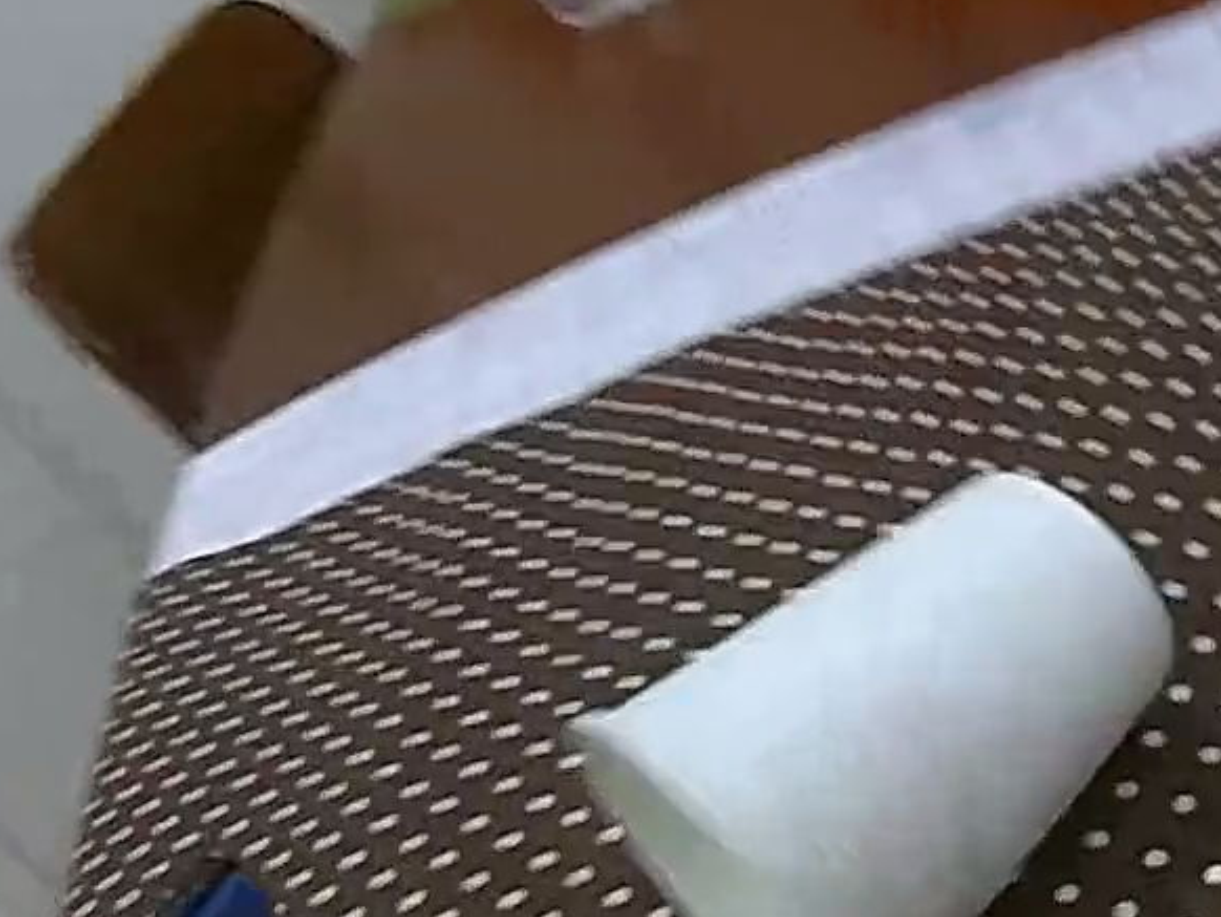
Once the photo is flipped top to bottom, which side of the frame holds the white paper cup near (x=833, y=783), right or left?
right

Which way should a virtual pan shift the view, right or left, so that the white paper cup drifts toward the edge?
left

